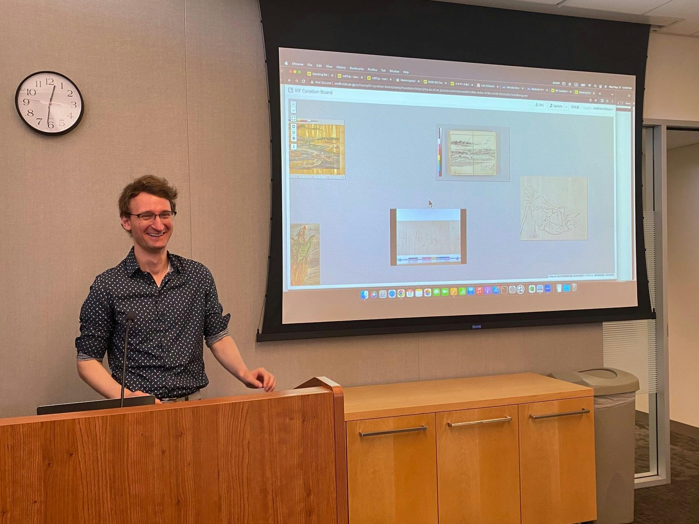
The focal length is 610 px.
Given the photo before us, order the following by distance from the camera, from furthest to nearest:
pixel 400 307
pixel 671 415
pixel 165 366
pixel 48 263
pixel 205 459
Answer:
pixel 671 415 > pixel 400 307 > pixel 48 263 > pixel 165 366 > pixel 205 459

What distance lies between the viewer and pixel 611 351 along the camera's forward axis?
11.9ft

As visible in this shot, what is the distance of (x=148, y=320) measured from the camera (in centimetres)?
206

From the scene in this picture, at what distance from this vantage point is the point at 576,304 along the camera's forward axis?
3.45 m

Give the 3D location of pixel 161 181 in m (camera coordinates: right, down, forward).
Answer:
(-0.66, -0.28, 2.14)

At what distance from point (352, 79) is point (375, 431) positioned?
1660 millimetres

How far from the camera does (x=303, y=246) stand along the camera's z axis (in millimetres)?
2935

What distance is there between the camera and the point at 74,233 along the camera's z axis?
2.64 meters

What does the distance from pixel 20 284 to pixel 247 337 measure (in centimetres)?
101

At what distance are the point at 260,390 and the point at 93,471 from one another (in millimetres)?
1413

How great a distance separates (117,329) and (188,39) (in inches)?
57.7

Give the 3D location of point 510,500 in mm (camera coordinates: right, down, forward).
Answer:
(722, 1070, 2762)

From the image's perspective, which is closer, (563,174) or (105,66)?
(105,66)

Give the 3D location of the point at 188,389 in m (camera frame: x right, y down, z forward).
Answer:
(-0.57, 0.45, 2.15)

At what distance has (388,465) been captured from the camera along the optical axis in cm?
257

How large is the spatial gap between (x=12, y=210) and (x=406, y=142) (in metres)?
1.85

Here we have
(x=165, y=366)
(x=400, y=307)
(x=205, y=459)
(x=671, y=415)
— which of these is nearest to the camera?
(x=205, y=459)

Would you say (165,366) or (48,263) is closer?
(165,366)

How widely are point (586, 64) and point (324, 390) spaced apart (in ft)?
9.17

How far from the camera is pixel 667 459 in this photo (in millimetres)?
3685

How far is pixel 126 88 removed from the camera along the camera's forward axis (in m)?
2.73

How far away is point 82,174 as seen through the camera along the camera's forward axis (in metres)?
2.66
